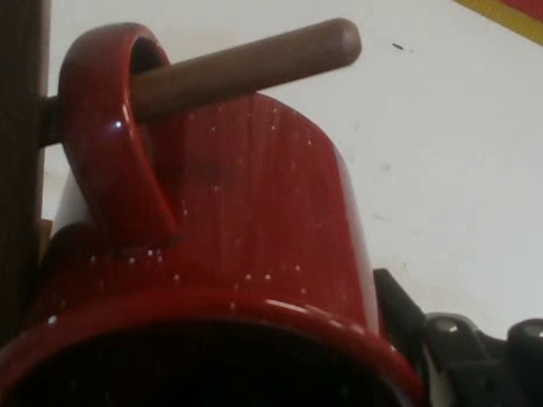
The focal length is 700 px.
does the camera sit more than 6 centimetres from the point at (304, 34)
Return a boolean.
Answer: True
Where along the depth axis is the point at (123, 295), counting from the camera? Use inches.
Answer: Approximately 4.6 inches.
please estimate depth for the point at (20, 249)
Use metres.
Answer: Approximately 0.149 metres.
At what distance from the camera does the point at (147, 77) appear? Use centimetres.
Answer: Approximately 13.4 centimetres.
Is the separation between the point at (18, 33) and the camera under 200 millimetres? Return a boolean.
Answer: True
